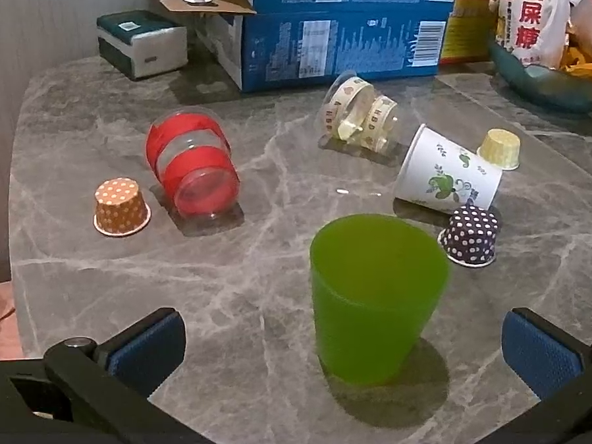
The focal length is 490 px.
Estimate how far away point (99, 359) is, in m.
0.093
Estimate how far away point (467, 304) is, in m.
0.333
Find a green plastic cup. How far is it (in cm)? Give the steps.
Location: (375, 298)
Opposite edges: (312, 303), (441, 296)
Span in the image = sqrt((441 - 312)**2 + (303 - 296)**2) = 129 px
Actual span ~ 6.5 cm
Distance from the camera = focal length * actual span / span in the image = 490 * 6.5 / 129 = 24.7 cm
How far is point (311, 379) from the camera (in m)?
0.271
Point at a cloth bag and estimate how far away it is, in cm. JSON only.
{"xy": [533, 16], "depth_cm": 57.9}
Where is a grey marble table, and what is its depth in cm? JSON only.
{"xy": [238, 260], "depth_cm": 34.6}
